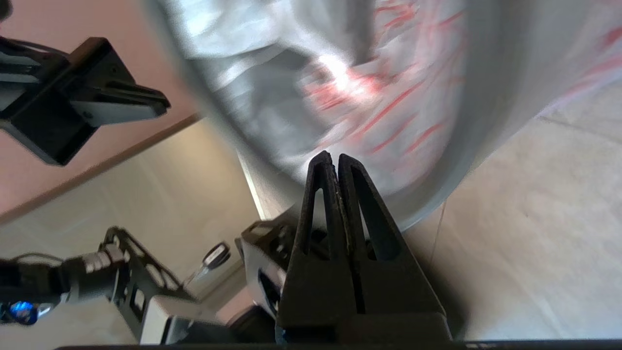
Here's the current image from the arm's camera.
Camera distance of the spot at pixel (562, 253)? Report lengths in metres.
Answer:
0.41 m
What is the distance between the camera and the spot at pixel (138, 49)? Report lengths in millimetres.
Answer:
652 mm
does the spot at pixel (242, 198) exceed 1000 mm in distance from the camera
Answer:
yep
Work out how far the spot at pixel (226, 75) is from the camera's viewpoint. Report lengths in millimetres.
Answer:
243 mm
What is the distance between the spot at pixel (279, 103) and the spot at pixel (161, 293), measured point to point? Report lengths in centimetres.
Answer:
44 cm
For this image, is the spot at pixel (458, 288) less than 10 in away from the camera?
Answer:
nope
